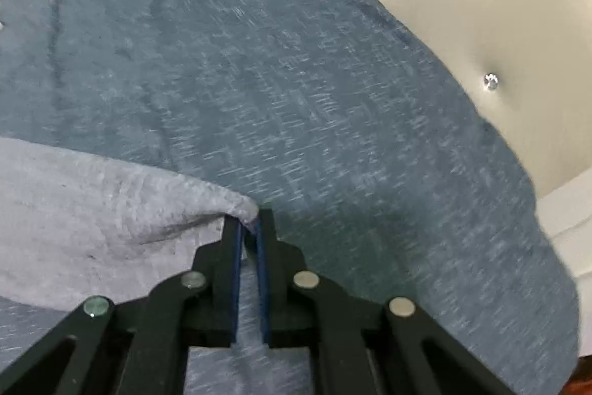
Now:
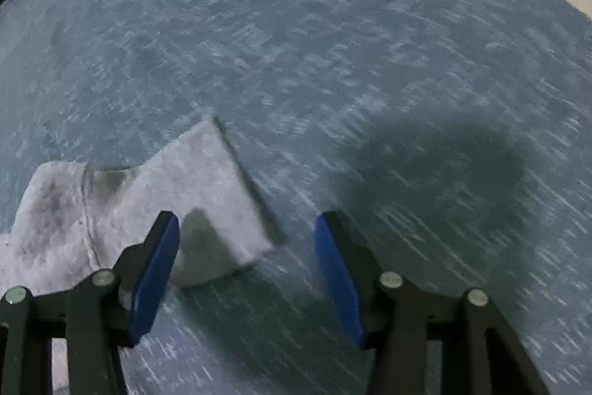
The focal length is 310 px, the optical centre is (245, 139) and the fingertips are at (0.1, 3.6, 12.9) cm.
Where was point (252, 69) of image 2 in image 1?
[321, 126]
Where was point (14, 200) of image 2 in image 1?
[98, 136]
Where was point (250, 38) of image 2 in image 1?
[325, 103]
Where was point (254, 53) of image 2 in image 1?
[325, 115]
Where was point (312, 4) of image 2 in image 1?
[366, 98]
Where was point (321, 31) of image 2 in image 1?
[367, 120]
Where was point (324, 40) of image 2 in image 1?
[367, 127]
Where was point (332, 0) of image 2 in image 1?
[379, 101]
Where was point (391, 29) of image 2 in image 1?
[405, 137]
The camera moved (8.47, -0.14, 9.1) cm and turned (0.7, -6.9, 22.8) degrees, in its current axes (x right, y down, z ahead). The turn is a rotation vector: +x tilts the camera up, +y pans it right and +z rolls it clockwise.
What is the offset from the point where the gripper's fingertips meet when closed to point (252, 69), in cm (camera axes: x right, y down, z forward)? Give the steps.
Same point in image 1: (321, 126)
Lens distortion: small
With the camera's turn undone = (321, 126) rotated by (-0.7, 6.9, -22.8) degrees = (350, 92)
Parallax in x = 350 − 252 = 98 px
Pixels from centre = 350 − 245 = 105 px
Depth = (focal length × move right − pixels from centre × move ahead) ÷ parallax = (310 × 8.47 − 105 × 9.1) ÷ 98 = (2625.7 − 955.5) ÷ 98 = 1670.2 ÷ 98 = 17.0 cm
Right of the camera = (x − centre x) × depth ÷ focal length = (252 − 245) × 17.0 ÷ 310 = 0.4 cm
Down from the camera = (y − centre y) × depth ÷ focal length = (69 − 139) × 17.0 ÷ 310 = -3.8 cm
From the fingertips = (right, down, depth) − fingertips = (0.4, -3.8, 17.0) − (0.1, 3.6, 12.9) = (0.3, -7.4, 4.1) cm
Between the fingers? no
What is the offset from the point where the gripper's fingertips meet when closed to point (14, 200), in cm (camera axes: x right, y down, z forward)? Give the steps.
Same point in image 1: (98, 136)
Lens distortion: too large to triangulate
Estimated depth ≈ 18.9 cm
Right of the camera ≈ -18.1 cm
Down from the camera ≈ 4.8 cm
From the fingertips = (right, down, depth) − fingertips = (-18.1, 4.8, 18.9) − (0.1, 3.6, 12.9) = (-18.2, 1.2, 6.0) cm
Between the fingers? no
